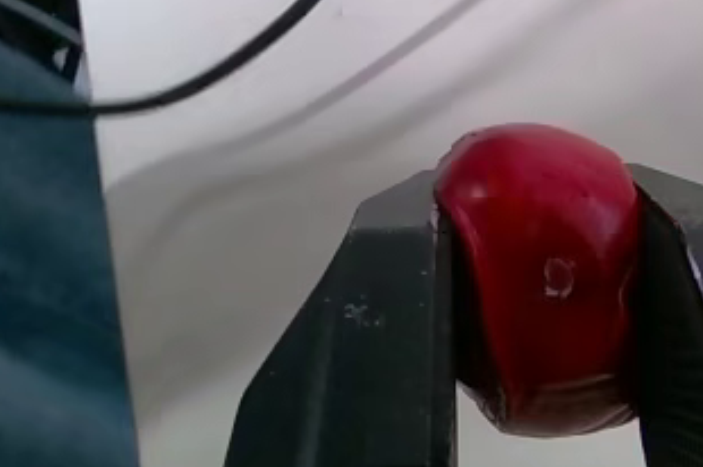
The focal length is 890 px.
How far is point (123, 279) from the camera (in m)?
0.284
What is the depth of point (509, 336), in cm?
7.8
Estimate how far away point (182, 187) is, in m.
0.292
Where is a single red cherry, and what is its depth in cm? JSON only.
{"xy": [543, 302], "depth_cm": 7.7}
